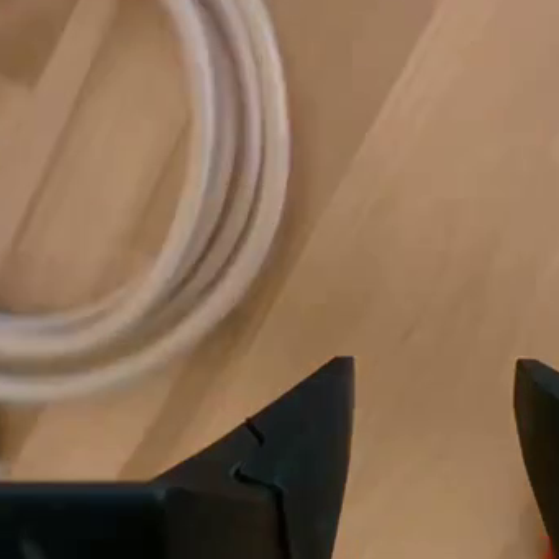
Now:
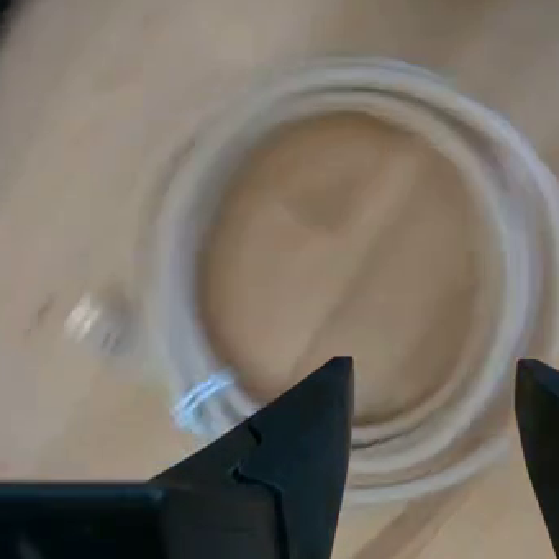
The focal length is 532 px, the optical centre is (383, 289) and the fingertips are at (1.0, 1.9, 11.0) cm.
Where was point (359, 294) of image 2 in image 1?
[62, 160]
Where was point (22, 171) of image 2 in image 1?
out of view
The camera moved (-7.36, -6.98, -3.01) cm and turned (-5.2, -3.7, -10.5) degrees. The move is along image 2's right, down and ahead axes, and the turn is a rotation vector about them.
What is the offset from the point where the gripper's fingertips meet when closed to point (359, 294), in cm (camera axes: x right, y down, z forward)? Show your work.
Match in image 1: (62, 160)
Lens distortion: small
Corrected for the turn = (62, 160) rotated by (5.2, 3.7, 10.5) degrees = (131, 60)
Disparity in y = 60 − 294 = -234 px
Pixels from centre = 60 − 289 = -229 px
Depth = (focal length × move down − pixels from centre × move ahead) ÷ disparity = (532 × (-6.98) − (-229) × (-3.01)) ÷ (-234) = (-3713.36 − 689.29) ÷ (-234) = -4402.65 ÷ (-234) = 18.8 cm
Right of the camera = (x − centre x) × depth ÷ focal length = (359 − 383) × 18.8 ÷ 532 = -0.8 cm
Down from the camera = (y − centre y) × depth ÷ focal length = (294 − 289) × 18.8 ÷ 532 = 0.2 cm
From the fingertips = (right, down, depth) − fingertips = (-0.8, 0.2, 18.8) − (1.0, 1.9, 11.0) = (-1.8, -1.7, 7.8) cm
Would closing now pinch that exact spot? no
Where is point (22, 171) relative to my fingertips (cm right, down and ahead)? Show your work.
Match in image 1: out of view, so can't triangulate
Depth ≈ 20.2 cm
Right of the camera ≈ -13.9 cm
Down from the camera ≈ -4.5 cm
From the fingertips = (right, down, depth) − fingertips = (-13.9, -4.5, 20.2) − (1.0, 1.9, 11.0) = (-14.9, -6.4, 9.2) cm
Would closing now pinch that exact spot? no
